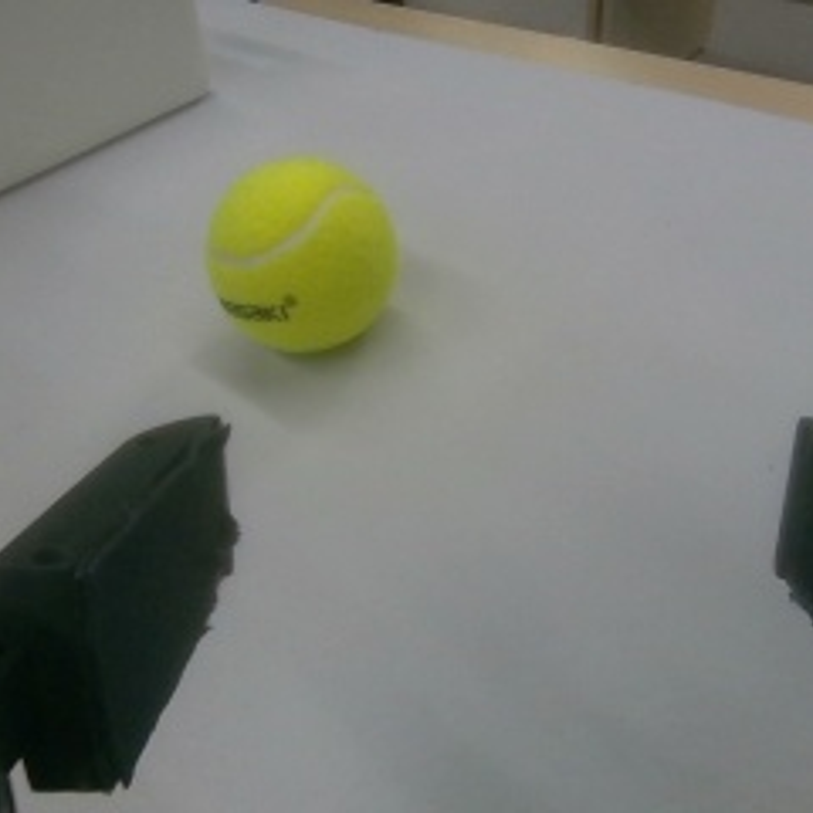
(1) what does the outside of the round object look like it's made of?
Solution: It looks like fuzzy felt.
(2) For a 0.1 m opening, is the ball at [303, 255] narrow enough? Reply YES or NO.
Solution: YES
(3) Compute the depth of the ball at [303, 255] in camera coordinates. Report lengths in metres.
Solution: 0.230 m
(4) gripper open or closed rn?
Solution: The gripper is open, with a wide gap between its fingers.
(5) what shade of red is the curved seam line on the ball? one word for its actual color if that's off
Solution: White
